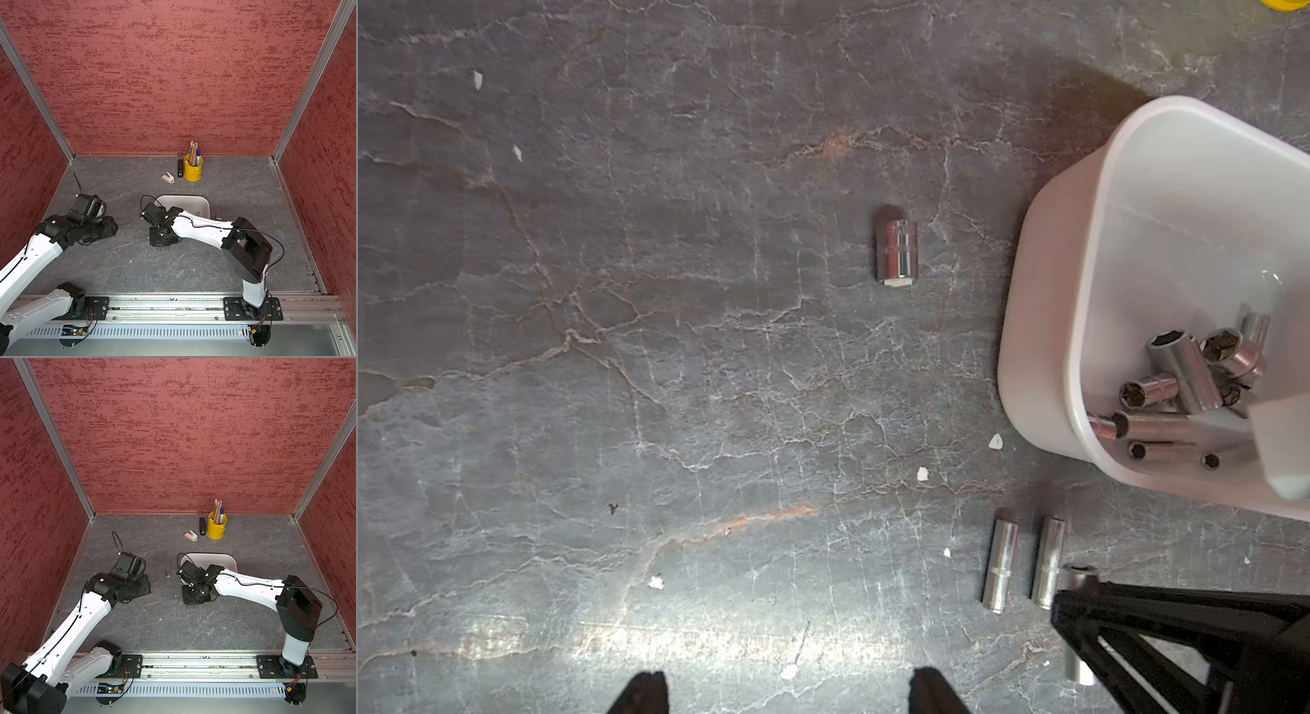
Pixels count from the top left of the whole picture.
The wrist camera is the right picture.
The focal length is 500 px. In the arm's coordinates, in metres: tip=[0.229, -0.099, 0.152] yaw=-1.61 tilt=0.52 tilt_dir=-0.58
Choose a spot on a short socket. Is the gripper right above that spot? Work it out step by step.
Short socket: at (896, 243)
Spot straight below the gripper: (698, 521)
Offset right in the picture ≈ 0.093 m
Offset up in the picture ≈ 0.123 m
Picture right, in the arm's axes = (cos(yaw), sin(yaw)) = (cos(-1.61), sin(-1.61)) = (-0.039, -0.999)
Picture up, in the arm's axes = (-sin(yaw), cos(yaw)) = (0.999, -0.039)
Move = offset right · picture right + offset up · picture up = 0.093 · (-0.039, -0.999) + 0.123 · (0.999, -0.039) = (0.119, -0.098) m
New position = tip + move = (0.229, -0.099) + (0.119, -0.098) = (0.348, -0.197) m
Length of the move = √(0.119² + (-0.098)²) = 0.154 m
Lined up (within 0.02 m)? 0.154 ≥ 0.02, so no
